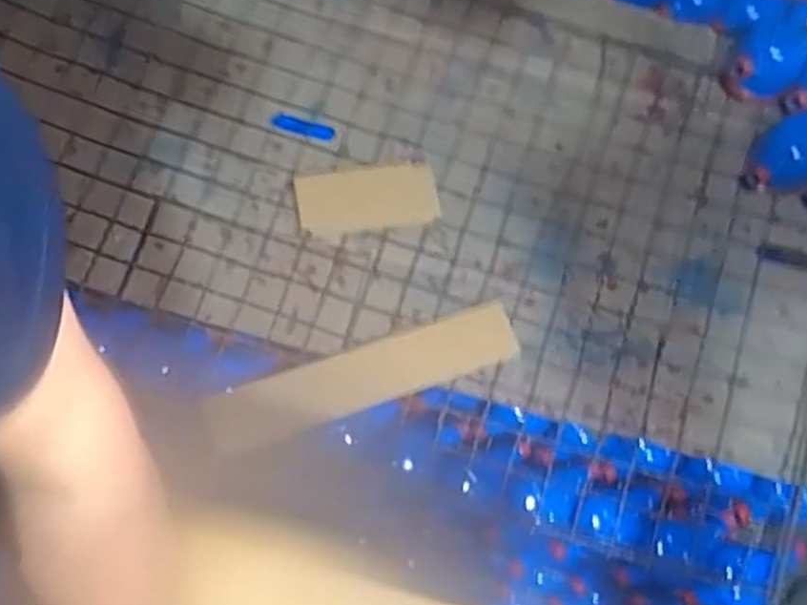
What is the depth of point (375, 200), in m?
0.944
